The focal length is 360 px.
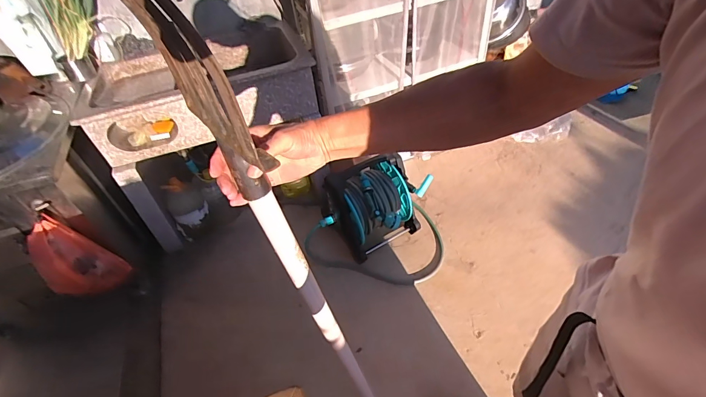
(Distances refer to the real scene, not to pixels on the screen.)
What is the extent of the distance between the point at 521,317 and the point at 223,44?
162.8cm

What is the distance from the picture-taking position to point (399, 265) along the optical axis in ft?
4.715

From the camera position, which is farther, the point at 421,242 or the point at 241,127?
the point at 421,242

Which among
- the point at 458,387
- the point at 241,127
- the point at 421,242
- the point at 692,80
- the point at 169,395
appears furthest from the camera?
the point at 421,242

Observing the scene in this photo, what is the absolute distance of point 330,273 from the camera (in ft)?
4.748

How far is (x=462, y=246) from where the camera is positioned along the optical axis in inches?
57.58

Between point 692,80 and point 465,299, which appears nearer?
point 692,80

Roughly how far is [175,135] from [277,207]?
1064 millimetres

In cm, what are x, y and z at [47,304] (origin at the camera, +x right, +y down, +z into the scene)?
(-113.6, 39.3, 135.8)

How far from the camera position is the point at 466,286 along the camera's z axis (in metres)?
1.348

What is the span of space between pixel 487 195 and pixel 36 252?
1.642 meters

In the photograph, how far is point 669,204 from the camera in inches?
9.41

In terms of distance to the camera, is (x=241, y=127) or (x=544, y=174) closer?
(x=241, y=127)

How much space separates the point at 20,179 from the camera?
1037 millimetres

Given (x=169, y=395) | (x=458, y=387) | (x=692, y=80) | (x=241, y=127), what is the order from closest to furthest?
(x=692, y=80), (x=241, y=127), (x=458, y=387), (x=169, y=395)

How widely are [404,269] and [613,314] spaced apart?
1097 mm

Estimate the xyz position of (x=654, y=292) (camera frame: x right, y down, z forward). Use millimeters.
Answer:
(226, 70, 273)

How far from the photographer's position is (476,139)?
0.422 m

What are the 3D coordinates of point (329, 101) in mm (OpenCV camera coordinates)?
(-97, -404, 1518)

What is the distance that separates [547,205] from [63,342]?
6.593ft

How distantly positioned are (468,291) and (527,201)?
1.728ft

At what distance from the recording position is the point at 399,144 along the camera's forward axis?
0.442 m

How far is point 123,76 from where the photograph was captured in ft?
5.098
